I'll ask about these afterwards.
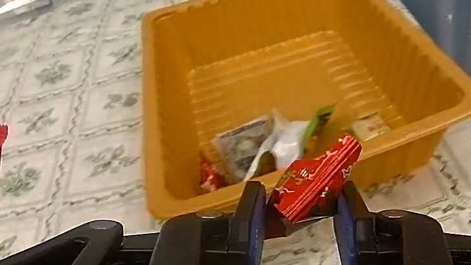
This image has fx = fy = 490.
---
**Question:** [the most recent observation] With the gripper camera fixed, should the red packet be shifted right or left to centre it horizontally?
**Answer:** left

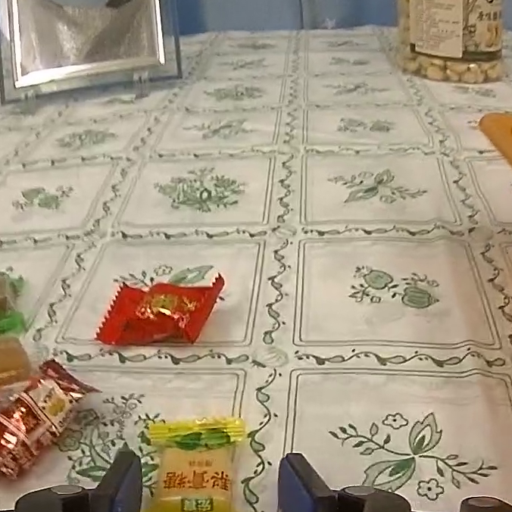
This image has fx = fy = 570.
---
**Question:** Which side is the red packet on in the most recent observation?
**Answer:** left

